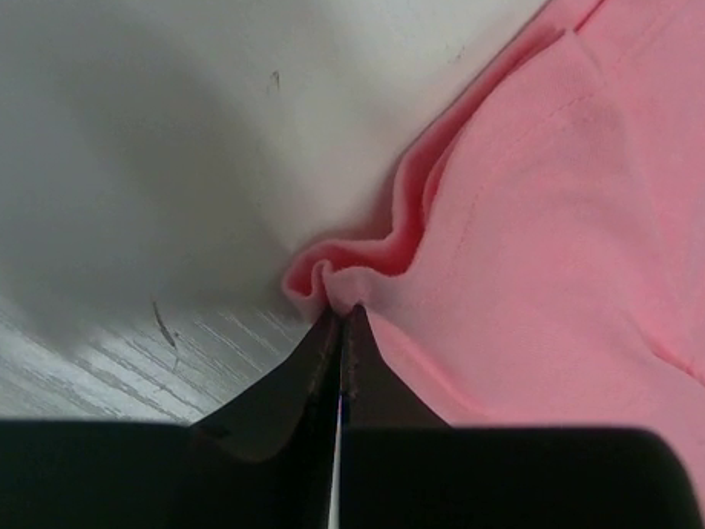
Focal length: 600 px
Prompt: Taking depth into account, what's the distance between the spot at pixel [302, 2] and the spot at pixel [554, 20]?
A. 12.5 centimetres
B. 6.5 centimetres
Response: B

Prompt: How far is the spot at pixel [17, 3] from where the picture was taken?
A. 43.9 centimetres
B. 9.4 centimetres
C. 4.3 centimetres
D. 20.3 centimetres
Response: B

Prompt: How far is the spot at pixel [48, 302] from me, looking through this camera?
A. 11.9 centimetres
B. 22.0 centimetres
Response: A

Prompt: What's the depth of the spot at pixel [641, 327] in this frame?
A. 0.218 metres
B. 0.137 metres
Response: A

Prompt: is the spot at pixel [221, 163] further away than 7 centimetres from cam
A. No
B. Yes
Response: B

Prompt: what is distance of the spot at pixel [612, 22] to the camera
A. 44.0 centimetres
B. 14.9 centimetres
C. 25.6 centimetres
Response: B

